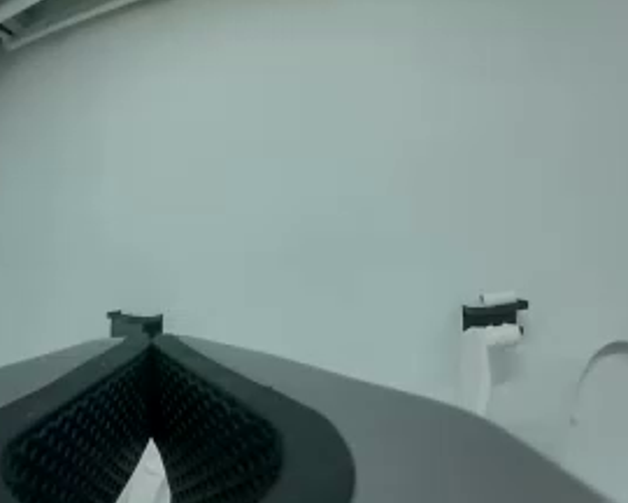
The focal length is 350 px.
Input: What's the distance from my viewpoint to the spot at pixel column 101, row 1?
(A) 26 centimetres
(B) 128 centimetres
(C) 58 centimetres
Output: B
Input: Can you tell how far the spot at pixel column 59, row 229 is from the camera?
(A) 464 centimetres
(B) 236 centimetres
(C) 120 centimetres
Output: C
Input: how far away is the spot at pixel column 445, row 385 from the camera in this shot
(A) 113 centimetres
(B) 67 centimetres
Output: A
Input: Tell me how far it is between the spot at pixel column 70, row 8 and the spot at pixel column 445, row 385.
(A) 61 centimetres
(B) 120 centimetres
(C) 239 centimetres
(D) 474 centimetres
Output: C
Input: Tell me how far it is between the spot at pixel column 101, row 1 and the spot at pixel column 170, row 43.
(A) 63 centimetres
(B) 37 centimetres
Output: A
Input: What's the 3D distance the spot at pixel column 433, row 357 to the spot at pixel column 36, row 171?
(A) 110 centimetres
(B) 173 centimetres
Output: B
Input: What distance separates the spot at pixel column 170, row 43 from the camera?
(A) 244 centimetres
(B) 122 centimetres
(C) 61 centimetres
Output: B
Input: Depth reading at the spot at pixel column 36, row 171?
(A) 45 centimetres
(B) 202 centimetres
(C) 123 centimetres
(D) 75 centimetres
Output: C
